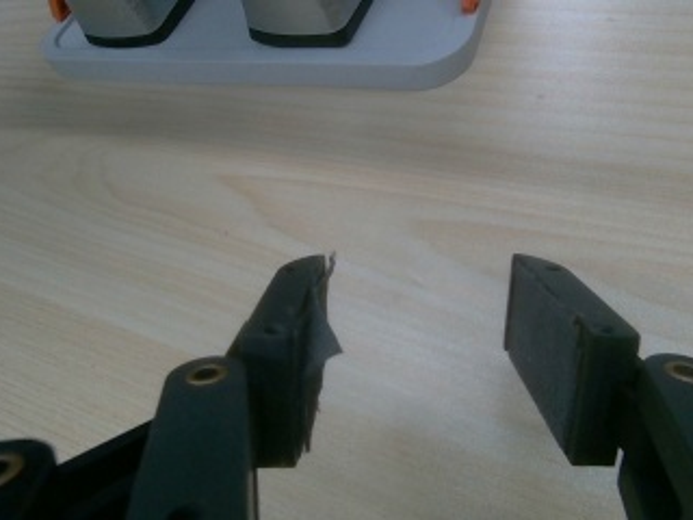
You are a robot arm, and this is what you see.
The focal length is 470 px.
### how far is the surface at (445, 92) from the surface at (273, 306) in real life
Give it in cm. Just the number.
13.8

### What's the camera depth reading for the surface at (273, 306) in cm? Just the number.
8.2

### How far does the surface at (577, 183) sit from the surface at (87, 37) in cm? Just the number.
24.9

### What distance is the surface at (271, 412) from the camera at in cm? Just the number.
7.4

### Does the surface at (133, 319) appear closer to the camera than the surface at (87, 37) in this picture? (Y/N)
Y

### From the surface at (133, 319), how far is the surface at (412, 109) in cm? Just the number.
13.2

